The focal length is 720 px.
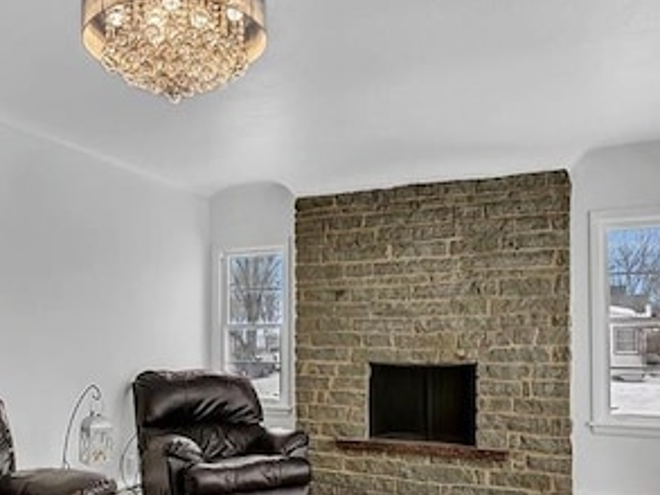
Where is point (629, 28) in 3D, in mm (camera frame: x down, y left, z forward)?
(-878, -1187, 3273)

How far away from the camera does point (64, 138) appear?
4.54 m

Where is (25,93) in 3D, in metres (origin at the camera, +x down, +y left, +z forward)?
(-0.82, 1.62, 3.69)

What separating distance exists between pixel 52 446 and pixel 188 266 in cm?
223

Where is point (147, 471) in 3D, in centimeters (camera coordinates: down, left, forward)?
(153, 124, 465)

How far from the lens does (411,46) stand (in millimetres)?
3339

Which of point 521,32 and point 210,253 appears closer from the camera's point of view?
point 521,32

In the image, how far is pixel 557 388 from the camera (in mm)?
5418

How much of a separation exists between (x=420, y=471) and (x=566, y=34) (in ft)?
11.4

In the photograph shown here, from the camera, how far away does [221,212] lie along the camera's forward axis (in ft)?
21.5

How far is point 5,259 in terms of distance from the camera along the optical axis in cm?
406

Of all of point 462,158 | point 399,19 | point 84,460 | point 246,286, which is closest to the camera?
point 399,19

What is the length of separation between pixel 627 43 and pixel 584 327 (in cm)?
252

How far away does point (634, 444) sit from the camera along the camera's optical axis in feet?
17.2

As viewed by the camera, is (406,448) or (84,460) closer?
(84,460)

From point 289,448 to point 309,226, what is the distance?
208 cm

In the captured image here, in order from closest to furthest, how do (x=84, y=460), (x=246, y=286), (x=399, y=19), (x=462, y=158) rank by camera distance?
(x=399, y=19) → (x=84, y=460) → (x=462, y=158) → (x=246, y=286)

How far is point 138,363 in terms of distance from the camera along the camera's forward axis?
5.32 meters

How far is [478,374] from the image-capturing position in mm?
5599

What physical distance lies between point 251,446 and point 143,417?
81cm

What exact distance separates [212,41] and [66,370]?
121 inches

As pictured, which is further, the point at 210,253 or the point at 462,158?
the point at 210,253

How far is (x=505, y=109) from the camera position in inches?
168
